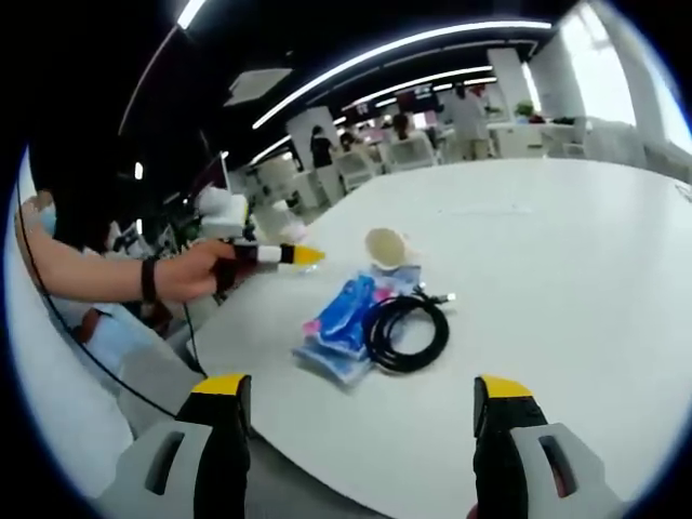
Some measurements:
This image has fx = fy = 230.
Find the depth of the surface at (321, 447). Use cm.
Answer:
19.5
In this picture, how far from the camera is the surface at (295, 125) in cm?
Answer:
406.8
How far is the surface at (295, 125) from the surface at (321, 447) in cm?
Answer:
522.4
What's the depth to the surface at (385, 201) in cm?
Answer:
77.9
